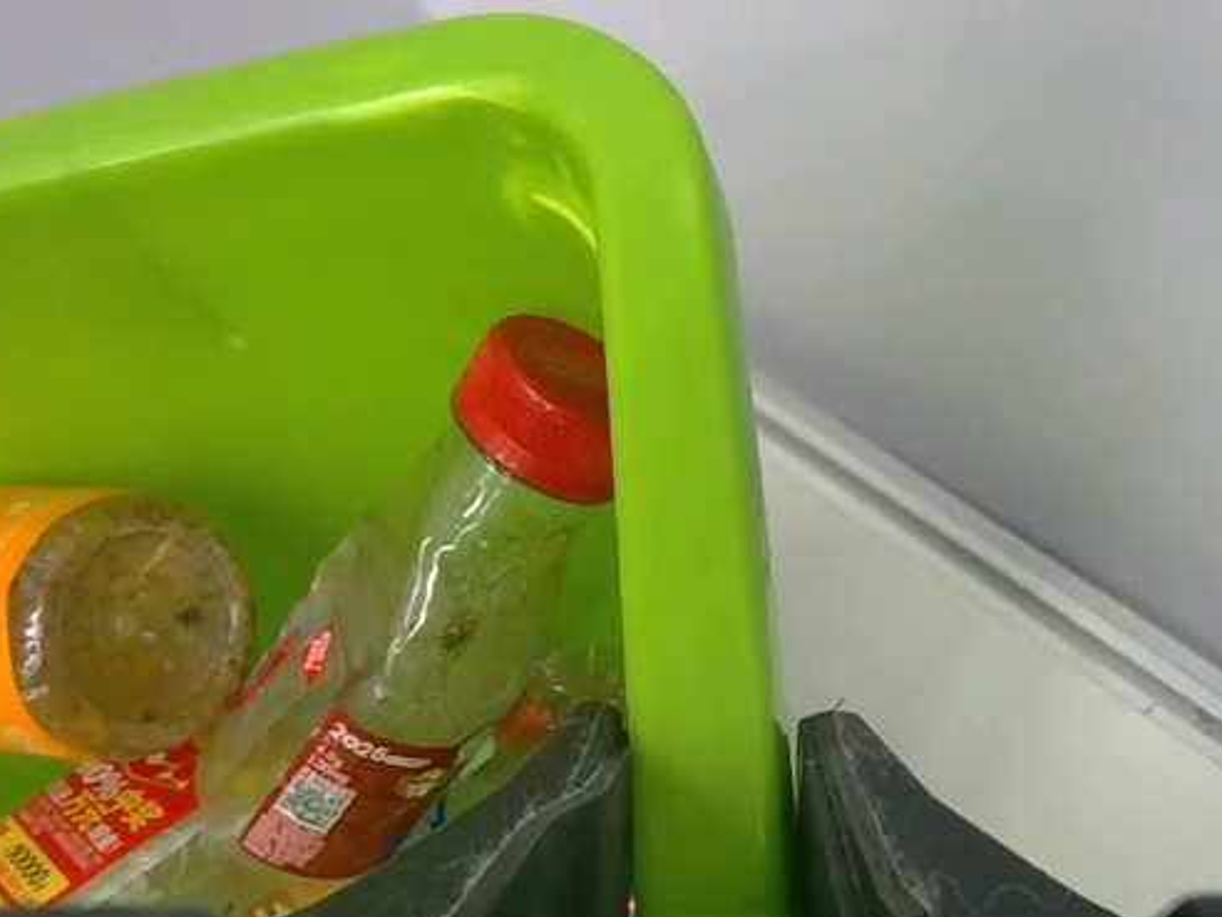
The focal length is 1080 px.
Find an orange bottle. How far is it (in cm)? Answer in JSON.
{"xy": [18, 610], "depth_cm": 21.5}
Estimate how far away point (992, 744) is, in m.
0.51
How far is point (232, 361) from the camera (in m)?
0.22
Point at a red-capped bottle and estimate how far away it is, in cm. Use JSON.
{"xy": [465, 572], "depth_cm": 19.5}
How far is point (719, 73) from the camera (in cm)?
42.5
